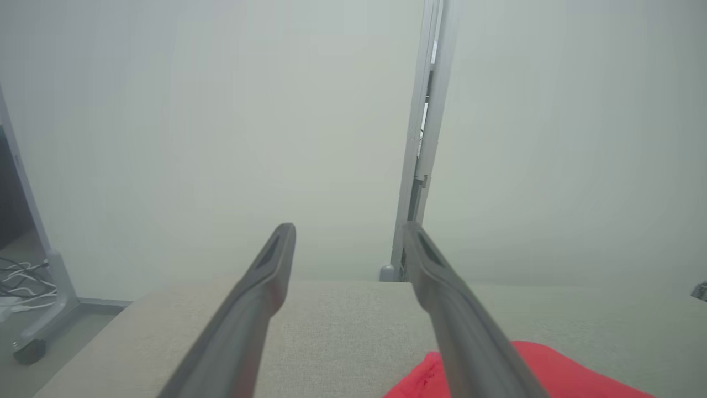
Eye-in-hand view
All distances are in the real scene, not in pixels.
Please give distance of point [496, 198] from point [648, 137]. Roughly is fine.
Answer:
410 mm
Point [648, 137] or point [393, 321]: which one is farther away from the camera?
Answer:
Point [648, 137]
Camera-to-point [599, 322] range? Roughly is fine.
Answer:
402 mm
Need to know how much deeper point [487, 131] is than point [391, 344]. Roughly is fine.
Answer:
305 mm
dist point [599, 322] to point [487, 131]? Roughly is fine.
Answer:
445 mm
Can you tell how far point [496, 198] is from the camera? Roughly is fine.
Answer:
712 mm
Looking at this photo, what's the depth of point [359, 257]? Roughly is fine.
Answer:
764 mm
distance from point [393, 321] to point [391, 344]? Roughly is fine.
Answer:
45 mm
